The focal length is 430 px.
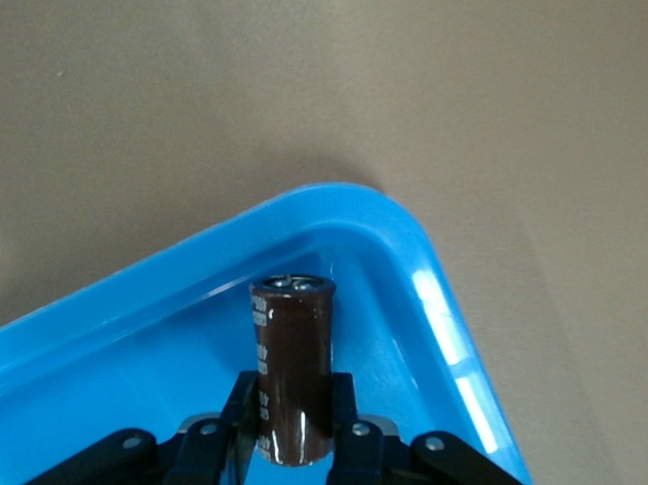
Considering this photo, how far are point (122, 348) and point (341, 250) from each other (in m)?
0.098

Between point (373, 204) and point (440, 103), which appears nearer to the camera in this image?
point (373, 204)

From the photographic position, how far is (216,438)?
4.42 inches

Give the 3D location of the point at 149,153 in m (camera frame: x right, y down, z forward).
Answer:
(-0.068, -0.034, 0.165)

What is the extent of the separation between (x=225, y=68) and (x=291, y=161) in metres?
0.042

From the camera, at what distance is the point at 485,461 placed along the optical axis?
10.2cm

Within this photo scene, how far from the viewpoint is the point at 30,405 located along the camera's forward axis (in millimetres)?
174

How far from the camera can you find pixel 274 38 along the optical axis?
0.160 m

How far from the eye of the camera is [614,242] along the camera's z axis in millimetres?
172

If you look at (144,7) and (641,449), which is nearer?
(144,7)

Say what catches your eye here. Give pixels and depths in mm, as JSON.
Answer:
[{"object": "brown capacitor", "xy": [292, 368], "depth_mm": 139}]

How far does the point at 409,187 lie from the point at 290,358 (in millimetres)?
80

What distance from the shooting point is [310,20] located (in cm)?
15.9

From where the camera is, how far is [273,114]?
0.164 meters

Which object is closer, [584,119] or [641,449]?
[584,119]

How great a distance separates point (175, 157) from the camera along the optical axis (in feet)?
0.543

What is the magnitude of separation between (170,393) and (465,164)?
15.2 cm

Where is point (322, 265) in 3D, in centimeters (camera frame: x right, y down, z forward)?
(0.0, 0.9, 16.7)
